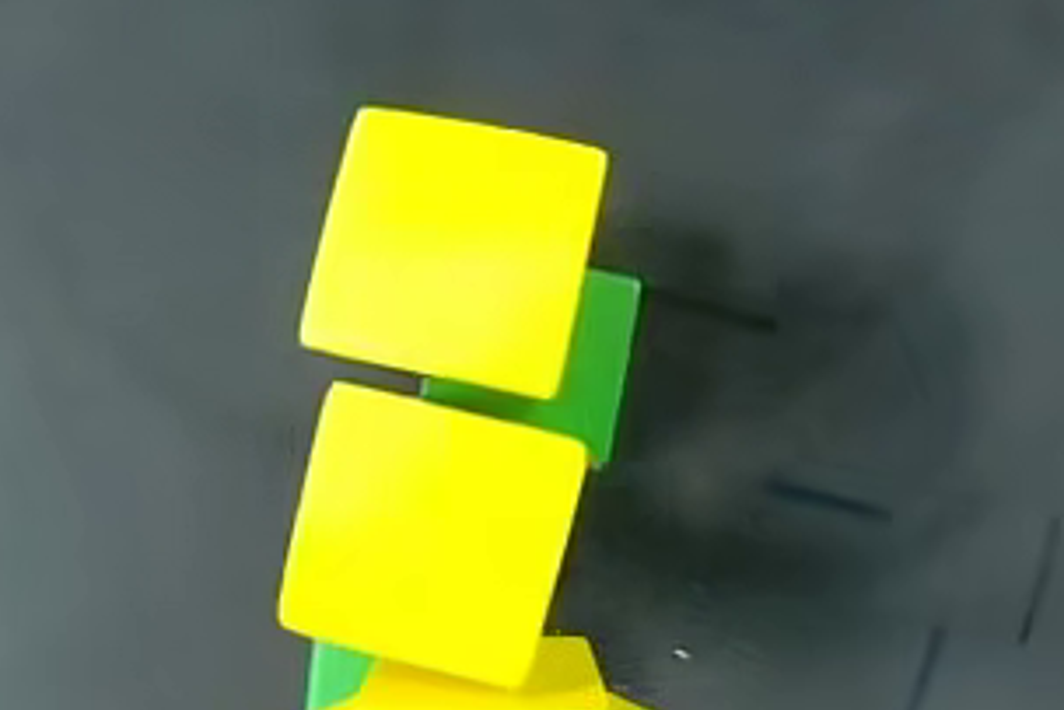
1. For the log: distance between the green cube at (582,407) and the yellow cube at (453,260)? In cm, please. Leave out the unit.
3
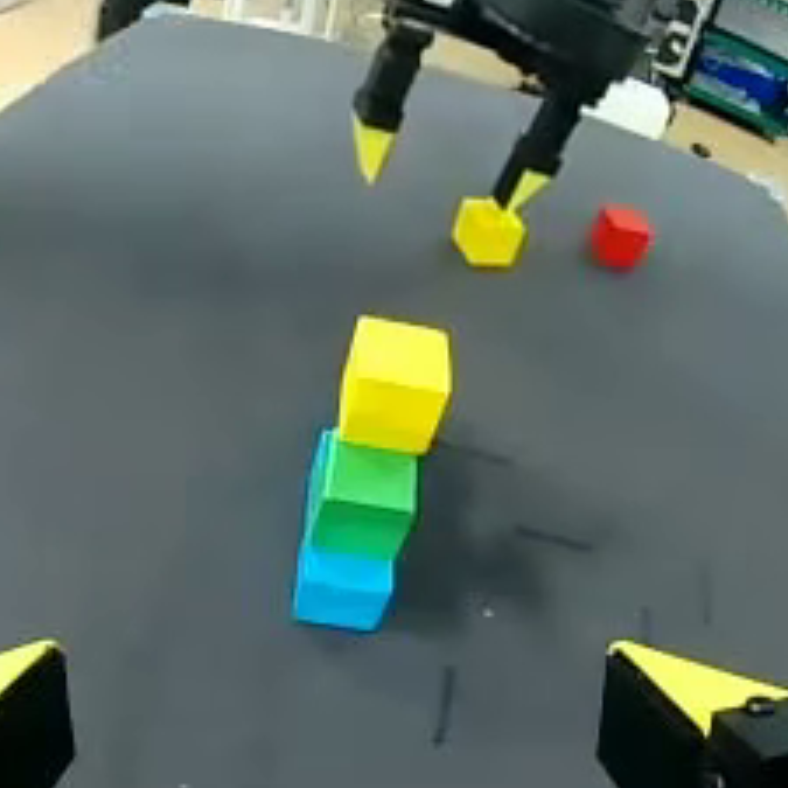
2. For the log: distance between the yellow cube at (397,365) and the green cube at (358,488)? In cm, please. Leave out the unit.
4
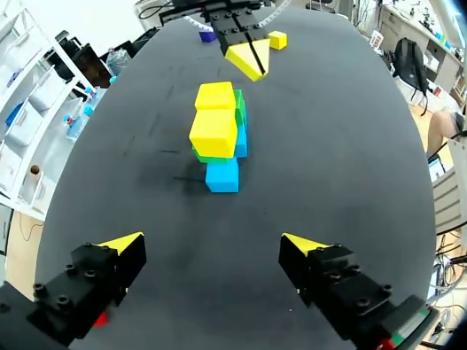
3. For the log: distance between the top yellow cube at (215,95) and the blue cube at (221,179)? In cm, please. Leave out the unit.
8
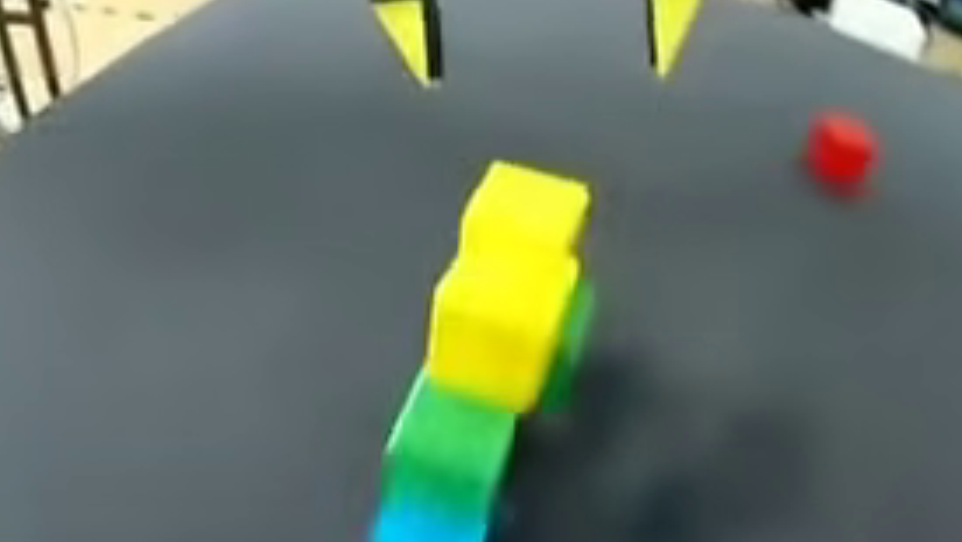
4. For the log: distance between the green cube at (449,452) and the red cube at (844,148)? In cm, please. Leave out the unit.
32
